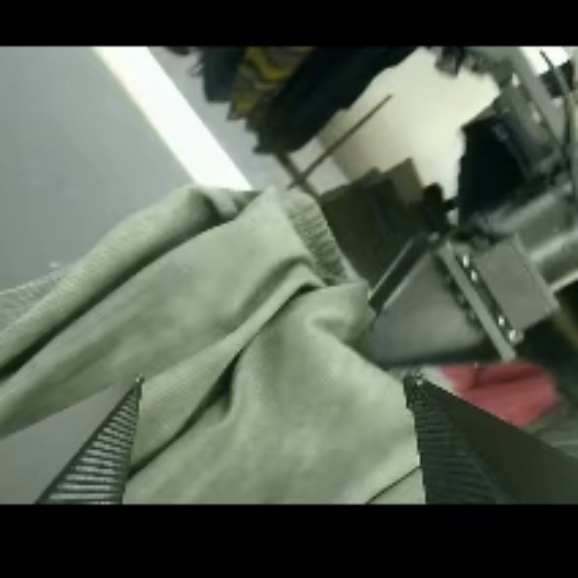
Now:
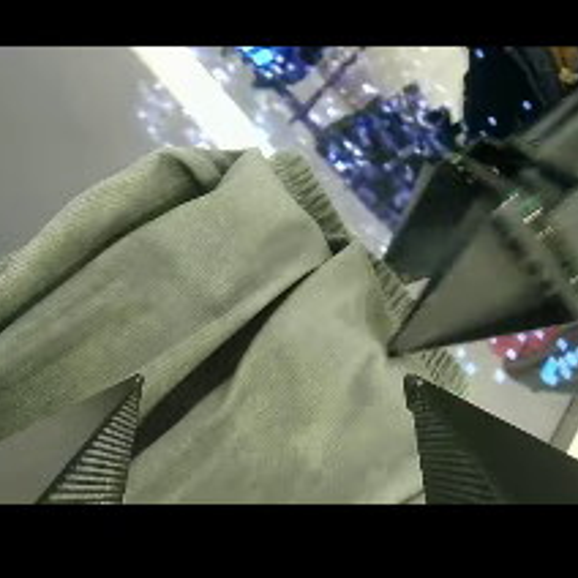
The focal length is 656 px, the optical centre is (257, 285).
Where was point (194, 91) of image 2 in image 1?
[209, 157]
